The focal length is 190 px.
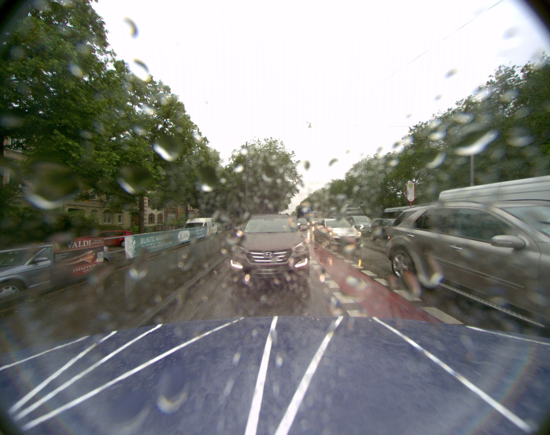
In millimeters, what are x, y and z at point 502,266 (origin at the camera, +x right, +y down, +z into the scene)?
(2877, 592, 2451)

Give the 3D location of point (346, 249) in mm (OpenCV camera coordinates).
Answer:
(3486, 1452, 9567)

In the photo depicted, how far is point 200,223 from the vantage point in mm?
18613

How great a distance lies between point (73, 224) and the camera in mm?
17962

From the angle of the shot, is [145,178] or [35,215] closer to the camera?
[145,178]

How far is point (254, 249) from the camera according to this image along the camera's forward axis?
13.8ft

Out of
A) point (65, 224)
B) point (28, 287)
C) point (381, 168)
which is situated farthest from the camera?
point (381, 168)

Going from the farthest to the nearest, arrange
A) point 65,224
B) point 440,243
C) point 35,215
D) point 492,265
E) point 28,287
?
point 65,224
point 35,215
point 28,287
point 440,243
point 492,265

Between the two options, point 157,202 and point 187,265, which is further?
point 157,202

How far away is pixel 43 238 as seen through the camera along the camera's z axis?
15967mm

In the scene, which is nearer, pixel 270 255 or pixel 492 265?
pixel 492 265

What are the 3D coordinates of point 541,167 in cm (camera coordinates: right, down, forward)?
(2728, -540, 1983)

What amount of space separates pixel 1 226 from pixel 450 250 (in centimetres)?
1710

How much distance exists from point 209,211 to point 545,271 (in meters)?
41.9

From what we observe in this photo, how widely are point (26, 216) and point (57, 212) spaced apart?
310 centimetres

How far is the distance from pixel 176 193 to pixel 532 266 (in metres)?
22.1

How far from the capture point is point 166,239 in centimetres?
818

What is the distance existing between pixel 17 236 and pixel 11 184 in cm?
943

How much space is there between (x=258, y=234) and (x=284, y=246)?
2.20 metres

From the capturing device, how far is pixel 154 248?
736 centimetres

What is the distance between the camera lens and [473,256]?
110 inches

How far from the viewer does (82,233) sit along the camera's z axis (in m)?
19.5

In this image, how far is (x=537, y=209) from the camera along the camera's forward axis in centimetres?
446
